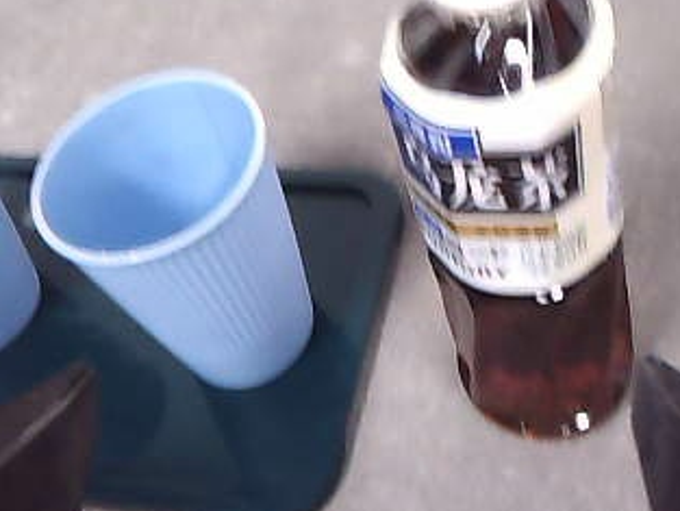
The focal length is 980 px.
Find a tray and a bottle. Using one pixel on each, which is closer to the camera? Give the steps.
Tray: at (187, 449), depth ~ 37.4 cm
Bottle: at (498, 64), depth ~ 22.8 cm
Comparison: 22.8 < 37.4
Closer to the camera: bottle
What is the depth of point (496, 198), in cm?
24.8
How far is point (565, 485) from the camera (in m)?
0.340
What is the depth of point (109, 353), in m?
0.410
